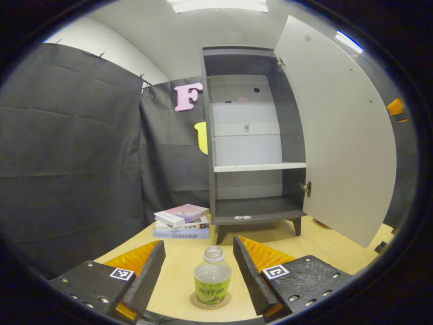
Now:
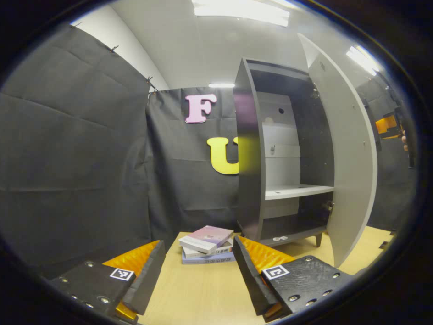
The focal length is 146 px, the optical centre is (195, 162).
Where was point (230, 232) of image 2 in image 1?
[204, 210]
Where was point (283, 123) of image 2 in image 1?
[259, 101]
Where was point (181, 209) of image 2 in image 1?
[170, 189]
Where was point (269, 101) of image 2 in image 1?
[241, 82]
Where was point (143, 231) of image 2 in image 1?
[136, 210]
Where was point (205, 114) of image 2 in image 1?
[193, 101]
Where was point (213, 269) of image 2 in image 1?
[177, 244]
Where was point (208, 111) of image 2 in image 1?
[195, 98]
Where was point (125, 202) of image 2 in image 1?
[120, 184]
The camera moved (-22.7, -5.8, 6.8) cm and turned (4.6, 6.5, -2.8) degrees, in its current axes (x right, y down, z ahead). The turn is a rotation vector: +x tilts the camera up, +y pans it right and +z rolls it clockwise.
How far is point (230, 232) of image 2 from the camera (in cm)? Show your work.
Match in image 1: (204, 210)
Lens distortion: too large to triangulate
Depth by eye ≈ 65.4 cm
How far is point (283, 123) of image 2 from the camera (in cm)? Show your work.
Match in image 1: (259, 101)
Lens distortion: too large to triangulate
Depth by eye ≈ 75.2 cm
